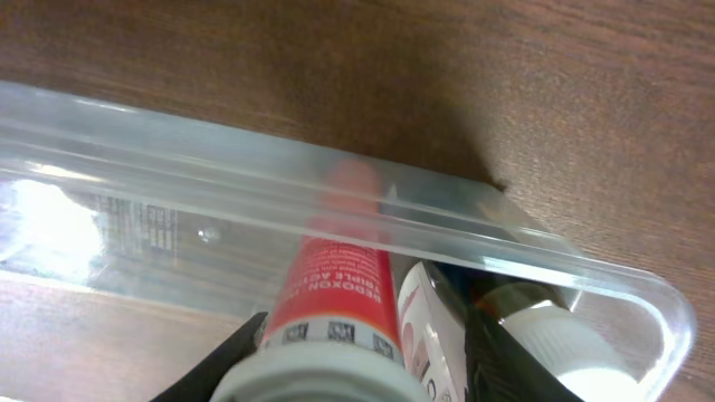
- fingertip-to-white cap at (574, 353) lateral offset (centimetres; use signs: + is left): -4.8
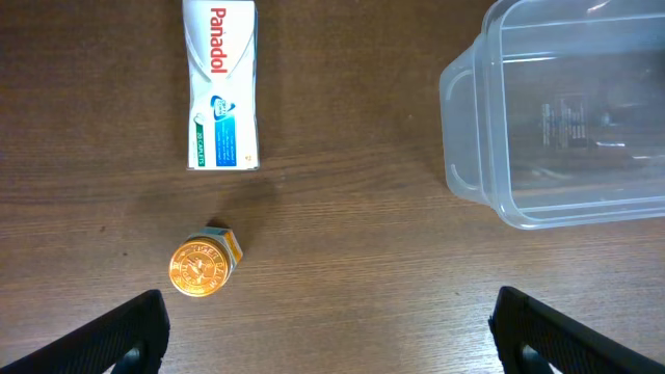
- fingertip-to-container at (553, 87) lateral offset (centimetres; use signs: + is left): -19.2
